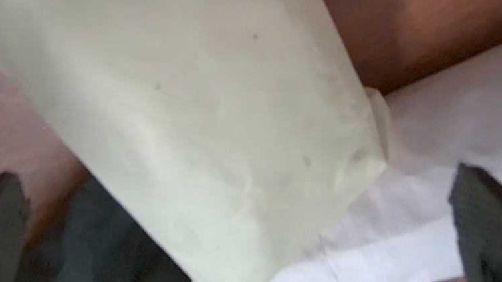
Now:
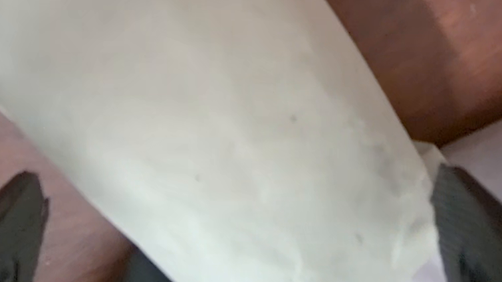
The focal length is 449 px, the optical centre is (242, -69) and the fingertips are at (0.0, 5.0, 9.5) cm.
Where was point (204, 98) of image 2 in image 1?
[168, 8]
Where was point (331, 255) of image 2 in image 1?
[279, 175]
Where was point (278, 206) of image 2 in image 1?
[233, 123]
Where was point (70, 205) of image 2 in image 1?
[16, 140]
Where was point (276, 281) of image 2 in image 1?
[225, 198]
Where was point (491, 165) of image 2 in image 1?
[427, 110]
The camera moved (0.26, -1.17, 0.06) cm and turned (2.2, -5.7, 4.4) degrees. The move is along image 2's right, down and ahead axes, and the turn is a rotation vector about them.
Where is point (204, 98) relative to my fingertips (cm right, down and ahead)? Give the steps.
In image 1: (168, 8)
Lens distortion: small
With the camera's turn undone = (168, 8) rotated by (-2.2, 5.7, -4.4) degrees = (220, 29)
Disparity in y = 29 - 98 = -69 px
Pixels from centre = 29 - (-69) = 98 px
Depth = (focal length * move down - pixels from centre * move ahead) / disparity = (449 * (-1.17) - 98 * 0.06) / (-69) = (-525.33 - 5.88) / (-69) = -531.21 / (-69) = 7.7 cm
Right of the camera ~ -0.6 cm
Down from the camera ~ 2.7 cm
From the fingertips = (right, down, depth) - fingertips = (-0.6, 2.7, 7.7) - (0.0, 5.0, 9.5) = (-0.6, -2.3, -1.8) cm
Would closing now pinch that exact spot? no
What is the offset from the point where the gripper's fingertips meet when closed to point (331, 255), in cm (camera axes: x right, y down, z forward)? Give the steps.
In image 1: (279, 175)
Lens distortion: small
With the camera's turn undone = (279, 175) rotated by (-2.2, 5.7, -4.4) degrees = (346, 196)
Disparity in y = 196 - 255 = -59 px
Pixels from centre = 196 - (-69) = 265 px
Depth = (focal length * move down - pixels from centre * move ahead) / disparity = (449 * (-1.17) - 265 * 0.06) / (-59) = (-525.33 - 15.9) / (-59) = -541.23 / (-59) = 9.2 cm
Right of the camera ~ 1.8 cm
Down from the camera ~ 6.2 cm
From the fingertips = (right, down, depth) - fingertips = (1.8, 6.2, 9.2) - (0.0, 5.0, 9.5) = (1.8, 1.2, -0.3) cm
Would closing now pinch that exact spot? yes
